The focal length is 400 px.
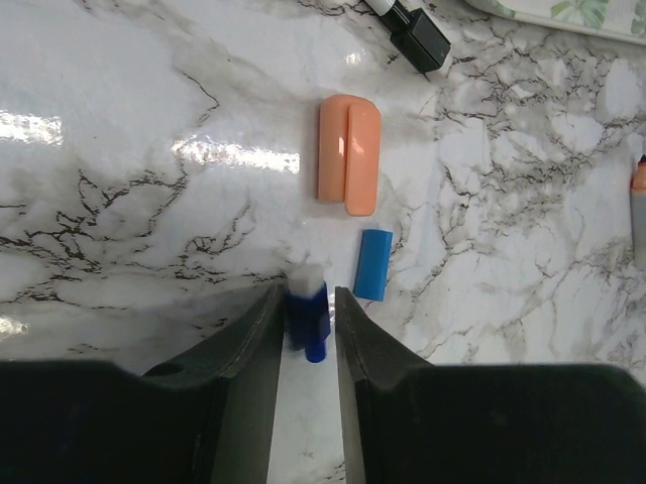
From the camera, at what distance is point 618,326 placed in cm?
35.5

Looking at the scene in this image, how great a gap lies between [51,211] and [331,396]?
5.04 inches

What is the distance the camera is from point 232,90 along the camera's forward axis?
0.134 m

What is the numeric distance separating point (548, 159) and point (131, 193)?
246 mm

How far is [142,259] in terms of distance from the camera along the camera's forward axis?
0.407 ft

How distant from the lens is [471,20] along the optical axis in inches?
7.71

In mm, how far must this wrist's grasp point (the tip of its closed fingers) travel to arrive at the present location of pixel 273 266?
18

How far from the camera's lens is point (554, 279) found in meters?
0.277

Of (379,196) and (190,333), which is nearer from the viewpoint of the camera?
(190,333)

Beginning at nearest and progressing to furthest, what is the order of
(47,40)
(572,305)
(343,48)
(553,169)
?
(47,40), (343,48), (553,169), (572,305)

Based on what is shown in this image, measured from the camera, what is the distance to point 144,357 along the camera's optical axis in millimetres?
128

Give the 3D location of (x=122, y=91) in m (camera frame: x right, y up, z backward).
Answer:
(-0.060, 0.046, -0.115)

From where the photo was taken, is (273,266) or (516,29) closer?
(273,266)

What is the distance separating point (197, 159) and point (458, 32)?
0.478ft

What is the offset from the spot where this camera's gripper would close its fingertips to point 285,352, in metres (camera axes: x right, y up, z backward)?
(-0.010, -0.024, -0.009)

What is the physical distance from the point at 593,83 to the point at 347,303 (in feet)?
0.886

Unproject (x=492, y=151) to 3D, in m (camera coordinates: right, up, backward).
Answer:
(0.092, 0.053, -0.218)

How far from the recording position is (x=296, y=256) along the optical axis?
156 millimetres

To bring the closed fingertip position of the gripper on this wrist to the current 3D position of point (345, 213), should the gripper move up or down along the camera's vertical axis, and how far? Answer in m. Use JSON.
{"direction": "up", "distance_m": 0.033}

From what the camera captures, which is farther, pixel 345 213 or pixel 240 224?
pixel 345 213

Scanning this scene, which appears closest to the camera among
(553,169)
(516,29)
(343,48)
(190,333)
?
(190,333)

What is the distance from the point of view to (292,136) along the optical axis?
14.8 centimetres

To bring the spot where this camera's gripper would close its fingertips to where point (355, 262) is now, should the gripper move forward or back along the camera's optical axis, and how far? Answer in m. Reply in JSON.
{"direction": "forward", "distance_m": 0.024}

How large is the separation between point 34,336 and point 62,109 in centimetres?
6.4

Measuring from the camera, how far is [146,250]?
125 millimetres

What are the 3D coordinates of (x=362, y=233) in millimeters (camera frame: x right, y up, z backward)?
(16, 6, -173)
